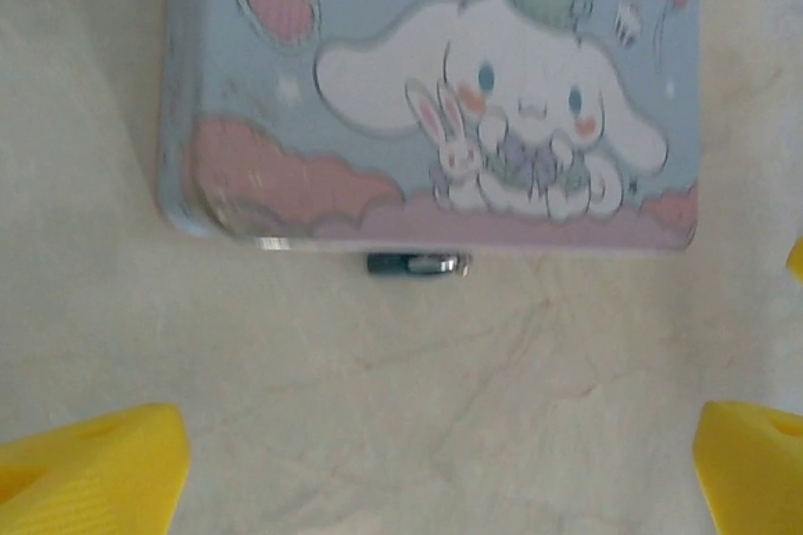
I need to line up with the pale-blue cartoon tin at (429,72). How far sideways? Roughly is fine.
Left by 2 millimeters.
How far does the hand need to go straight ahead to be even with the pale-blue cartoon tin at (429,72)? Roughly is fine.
70 millimeters.
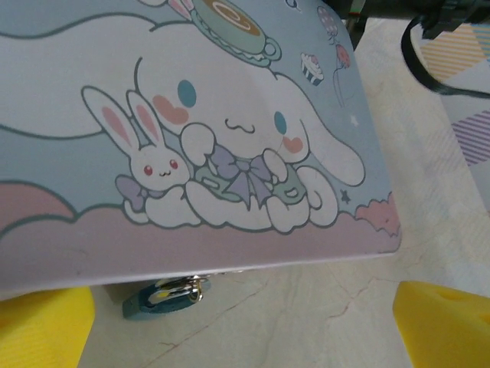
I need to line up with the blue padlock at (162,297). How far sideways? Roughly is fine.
Left by 32 millimeters.
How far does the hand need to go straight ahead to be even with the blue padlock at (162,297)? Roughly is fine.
19 millimeters.
